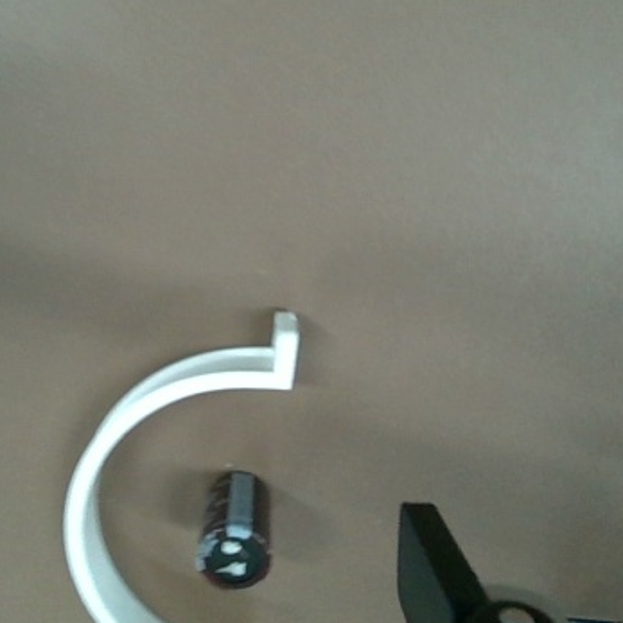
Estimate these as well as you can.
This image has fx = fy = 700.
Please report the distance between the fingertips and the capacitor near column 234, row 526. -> About 11.4 cm
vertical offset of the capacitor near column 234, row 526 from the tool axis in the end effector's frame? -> Down: 4.4 cm
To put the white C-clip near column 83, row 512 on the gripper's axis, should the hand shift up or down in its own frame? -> Down
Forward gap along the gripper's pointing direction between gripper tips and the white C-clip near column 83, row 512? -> About 13.1 cm
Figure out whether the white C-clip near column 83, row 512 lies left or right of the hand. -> Left
